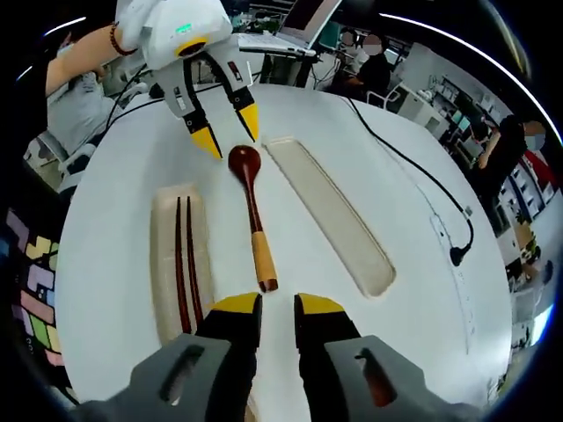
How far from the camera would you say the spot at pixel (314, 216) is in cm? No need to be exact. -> The depth is 20 cm.
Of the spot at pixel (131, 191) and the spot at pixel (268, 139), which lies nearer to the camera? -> the spot at pixel (131, 191)
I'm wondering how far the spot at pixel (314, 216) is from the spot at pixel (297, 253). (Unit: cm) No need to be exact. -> Around 5 cm, point to point.
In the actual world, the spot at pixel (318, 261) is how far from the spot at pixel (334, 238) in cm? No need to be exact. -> Around 3 cm.
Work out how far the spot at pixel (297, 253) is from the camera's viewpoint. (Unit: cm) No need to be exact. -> Looks like 17 cm.
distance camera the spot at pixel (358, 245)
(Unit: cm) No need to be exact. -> Maybe 19 cm.
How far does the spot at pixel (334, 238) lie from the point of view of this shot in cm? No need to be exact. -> Somewhere near 19 cm.
